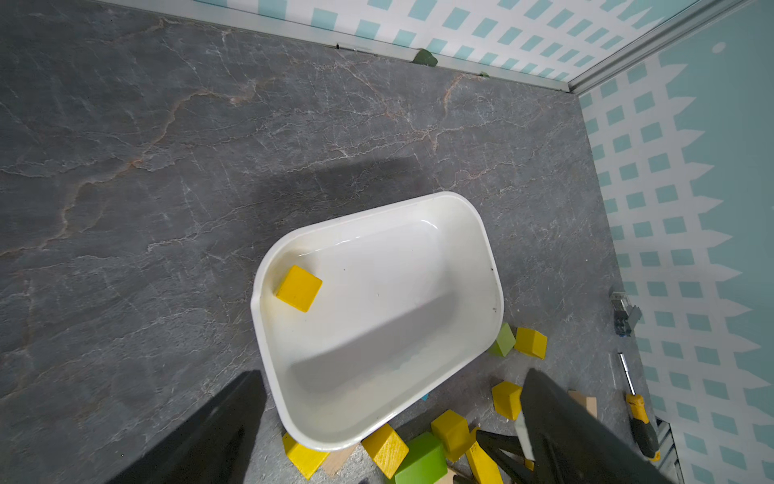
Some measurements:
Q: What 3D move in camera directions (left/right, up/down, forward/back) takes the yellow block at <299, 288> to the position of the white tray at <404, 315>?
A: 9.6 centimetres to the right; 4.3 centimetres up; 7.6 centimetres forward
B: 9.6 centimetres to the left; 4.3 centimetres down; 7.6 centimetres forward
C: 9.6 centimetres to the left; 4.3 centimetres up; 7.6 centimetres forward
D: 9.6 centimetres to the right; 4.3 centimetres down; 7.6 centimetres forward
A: D
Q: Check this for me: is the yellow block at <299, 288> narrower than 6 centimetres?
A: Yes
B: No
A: A
